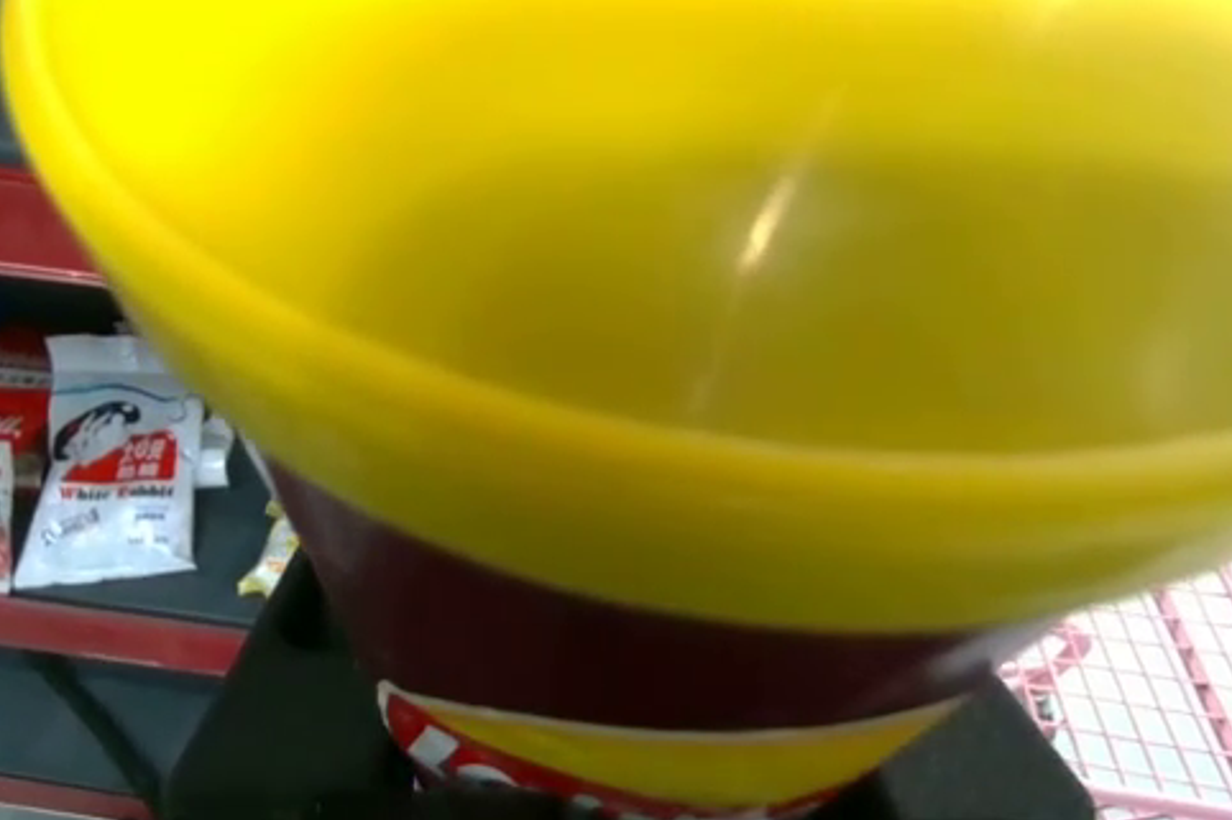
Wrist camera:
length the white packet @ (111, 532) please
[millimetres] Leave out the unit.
207
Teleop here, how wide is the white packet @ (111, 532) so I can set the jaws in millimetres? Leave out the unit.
116
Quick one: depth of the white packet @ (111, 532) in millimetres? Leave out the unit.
659
